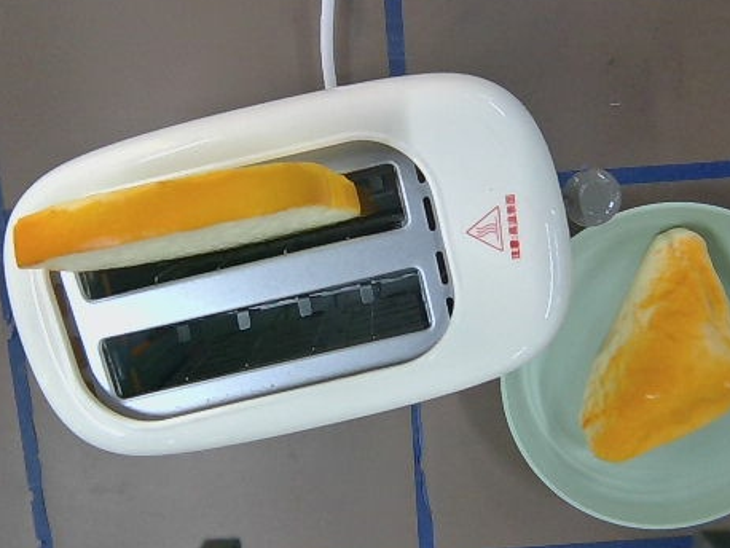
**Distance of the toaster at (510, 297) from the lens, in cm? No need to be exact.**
Around 29 cm

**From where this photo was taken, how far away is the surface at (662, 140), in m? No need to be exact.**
Around 0.43 m

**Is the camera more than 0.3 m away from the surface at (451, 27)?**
Yes

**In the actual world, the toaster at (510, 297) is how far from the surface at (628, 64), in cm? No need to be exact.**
Around 21 cm

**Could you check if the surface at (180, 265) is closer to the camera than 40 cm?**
Yes

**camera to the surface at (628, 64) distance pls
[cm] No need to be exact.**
Around 43 cm

